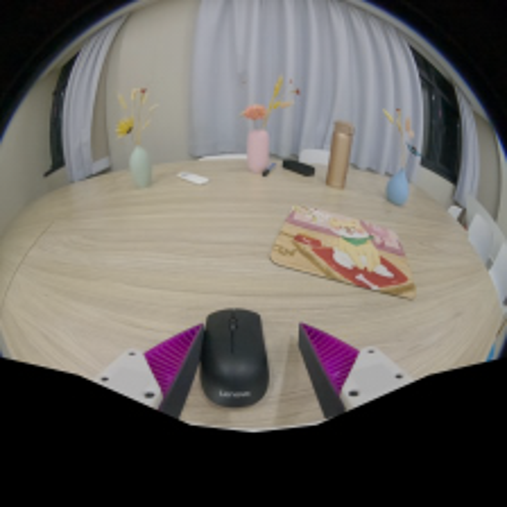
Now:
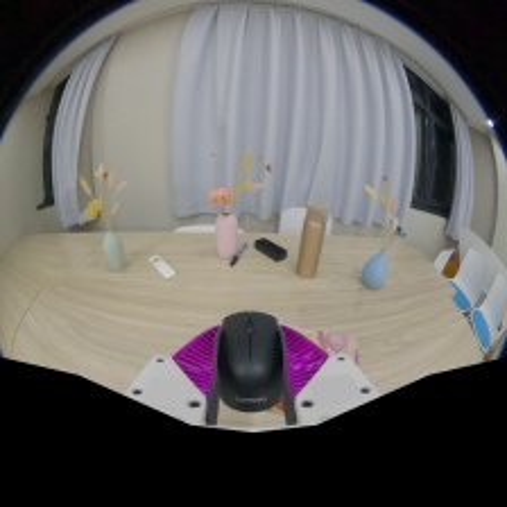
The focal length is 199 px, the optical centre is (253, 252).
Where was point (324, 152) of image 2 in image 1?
[339, 101]
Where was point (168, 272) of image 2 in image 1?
[200, 180]
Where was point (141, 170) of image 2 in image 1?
[159, 117]
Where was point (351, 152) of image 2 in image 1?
[364, 104]
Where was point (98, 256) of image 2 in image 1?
[119, 184]
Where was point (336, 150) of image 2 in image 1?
[349, 101]
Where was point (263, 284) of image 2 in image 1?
[298, 187]
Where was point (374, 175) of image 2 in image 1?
[386, 127]
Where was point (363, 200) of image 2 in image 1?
[376, 148]
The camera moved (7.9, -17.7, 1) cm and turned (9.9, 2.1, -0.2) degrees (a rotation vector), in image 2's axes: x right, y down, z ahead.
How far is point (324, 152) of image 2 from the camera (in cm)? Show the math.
In image 1: (339, 101)
Lens distortion: too large to triangulate
Depth by eye ≈ 101.4 cm
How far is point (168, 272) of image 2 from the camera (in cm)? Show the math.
In image 1: (200, 180)
Lens distortion: too large to triangulate
Depth by eye ≈ 55.3 cm
